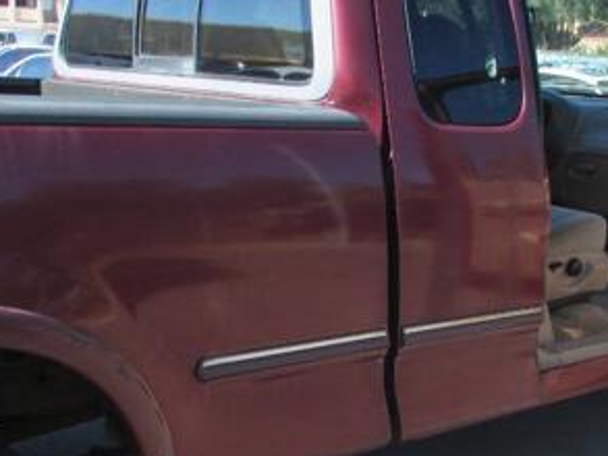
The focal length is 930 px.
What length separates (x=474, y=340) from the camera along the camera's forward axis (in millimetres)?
2768

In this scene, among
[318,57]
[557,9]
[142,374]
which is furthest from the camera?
[557,9]

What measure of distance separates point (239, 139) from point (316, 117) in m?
0.26

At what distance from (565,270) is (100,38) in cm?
200

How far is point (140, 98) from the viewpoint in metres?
3.02

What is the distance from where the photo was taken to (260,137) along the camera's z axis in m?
2.27

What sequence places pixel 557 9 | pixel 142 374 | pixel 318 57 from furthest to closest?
1. pixel 557 9
2. pixel 318 57
3. pixel 142 374

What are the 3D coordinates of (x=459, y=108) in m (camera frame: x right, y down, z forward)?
(0.46, -0.35, 2.71)

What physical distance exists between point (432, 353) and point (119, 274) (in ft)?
3.34

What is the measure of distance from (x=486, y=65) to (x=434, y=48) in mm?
218

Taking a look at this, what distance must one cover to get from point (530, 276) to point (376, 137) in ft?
2.40

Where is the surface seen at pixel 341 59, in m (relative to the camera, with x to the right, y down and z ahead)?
(0.10, -0.46, 2.54)

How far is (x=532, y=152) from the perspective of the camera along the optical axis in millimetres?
2805

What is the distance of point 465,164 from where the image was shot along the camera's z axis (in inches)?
104

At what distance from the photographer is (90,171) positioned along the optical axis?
2.02m

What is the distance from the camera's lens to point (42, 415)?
2577 mm

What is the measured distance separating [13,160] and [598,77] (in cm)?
485

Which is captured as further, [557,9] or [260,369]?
[557,9]

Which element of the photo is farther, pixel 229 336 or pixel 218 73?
pixel 218 73

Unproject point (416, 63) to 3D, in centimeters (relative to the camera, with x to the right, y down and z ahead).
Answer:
(32, -47, 264)

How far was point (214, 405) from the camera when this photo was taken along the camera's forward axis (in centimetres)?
230

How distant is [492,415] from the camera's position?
292cm
